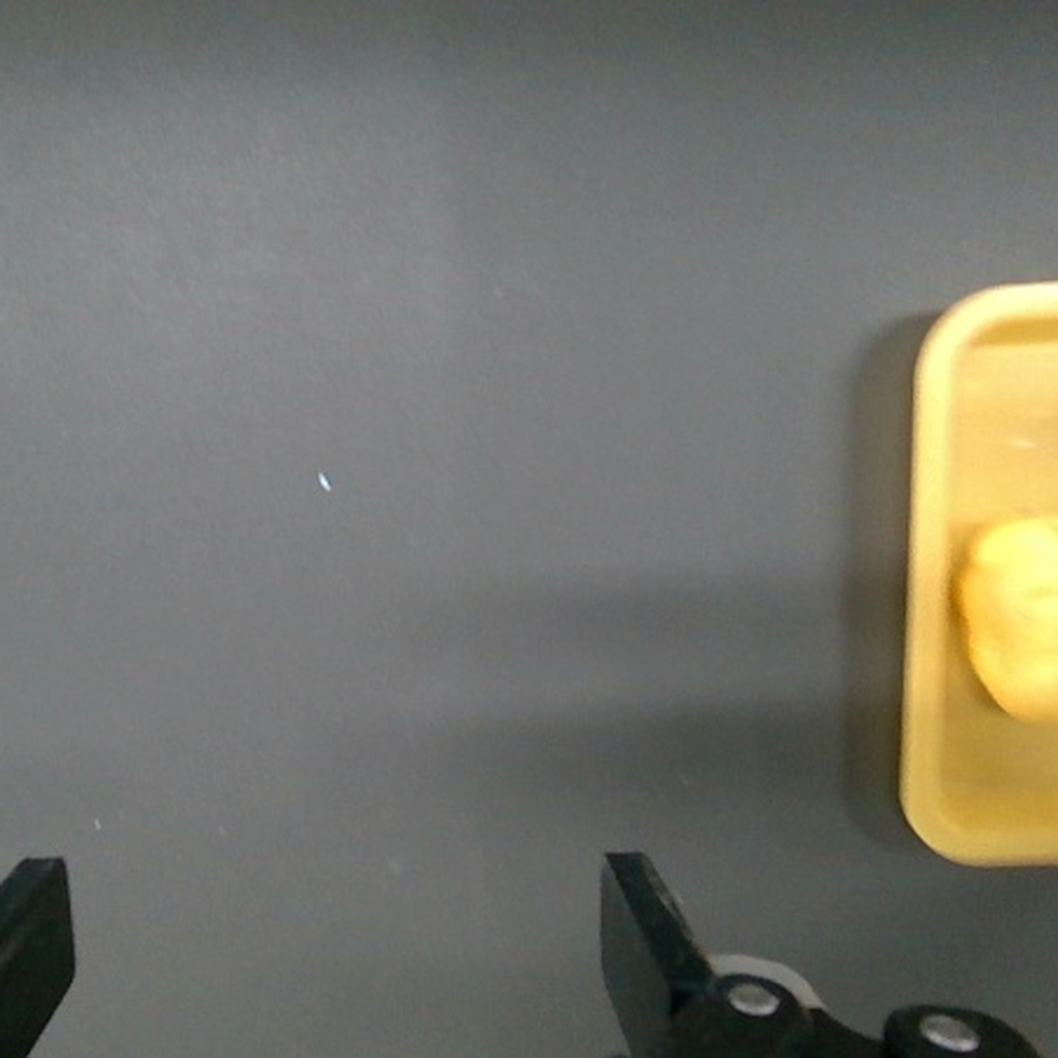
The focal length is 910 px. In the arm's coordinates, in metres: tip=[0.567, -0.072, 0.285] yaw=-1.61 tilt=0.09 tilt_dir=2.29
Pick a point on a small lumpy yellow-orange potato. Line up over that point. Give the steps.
Small lumpy yellow-orange potato: pixel (1040, 586)
Spot straight below the gripper: (414, 609)
Gap right in the image ≈ 0.262 m
Gap up in the image ≈ 0.020 m
Image right, in the arm's axes = (cos(yaw), sin(yaw)) = (cos(-1.61), sin(-1.61)) = (-0.039, -0.999)
Image up, in the arm's axes = (-sin(yaw), cos(yaw)) = (0.999, -0.039)
Move = gap right × image right + gap up × image up = 0.262 × (-0.039, -0.999) + 0.020 × (0.999, -0.039) = (0.010, -0.263) m
New position = tip + move = (0.567, -0.072) + (0.010, -0.263) = (0.577, -0.335) m
Distance to move = √(0.010² + (-0.263)²) = 0.263 m
Lined up before moving (within 0.02 m)? 0.263 ≥ 0.02, so no
